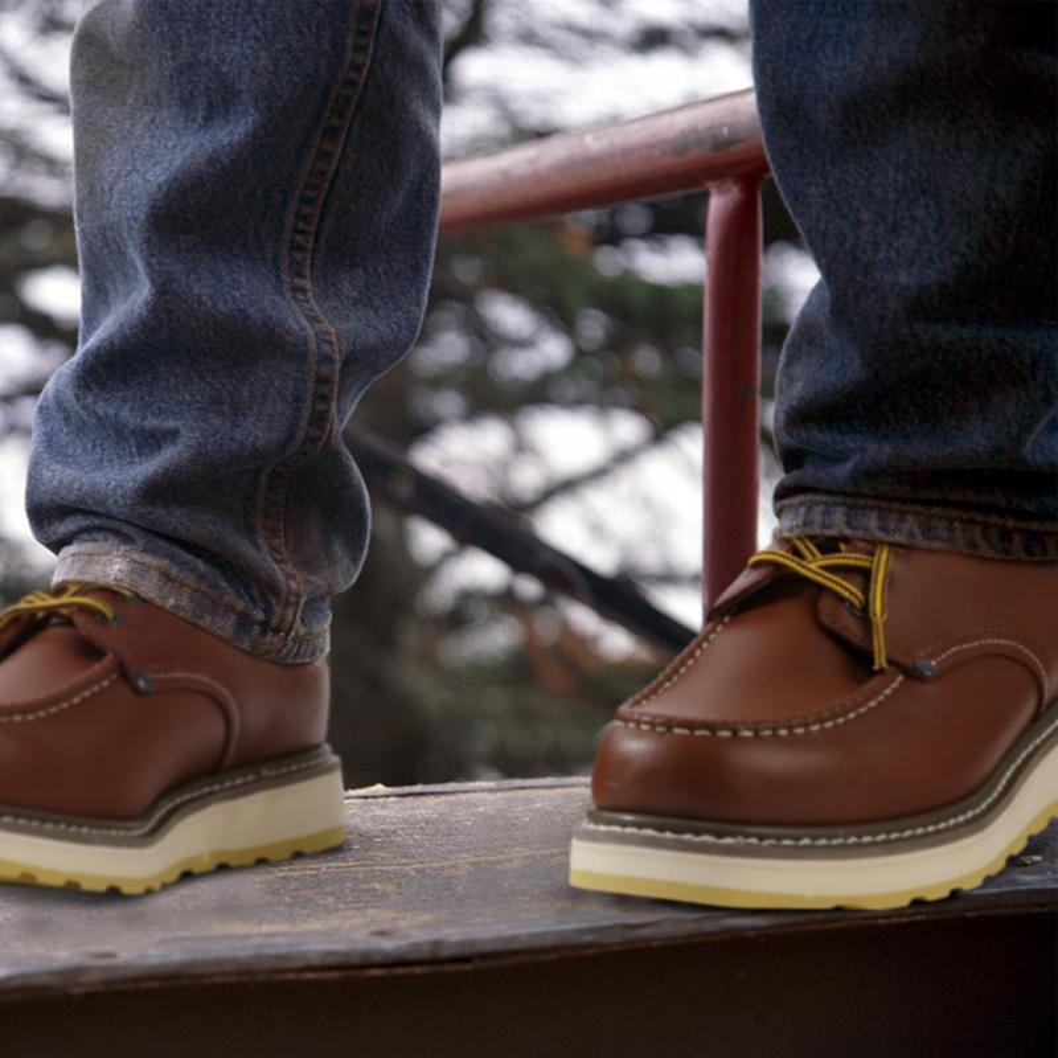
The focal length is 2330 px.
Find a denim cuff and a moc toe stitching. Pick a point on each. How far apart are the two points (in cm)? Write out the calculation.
Denim cuff: pixel (187, 601), depth: about 119.0 cm
Moc toe stitching: pixel (770, 729), depth: about 110.6 cm
Gap across the image: about 29.5 cm
Depth gap = 119.0 - 110.6 = 8.4 cm
Distance = sqrt(gap across the image^2 + depth gap^2) = sqrt(29.5^2 + 8.4^2) = 30.7 cm
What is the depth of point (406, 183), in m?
1.243
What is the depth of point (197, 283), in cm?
118.5
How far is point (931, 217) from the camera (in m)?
1.131
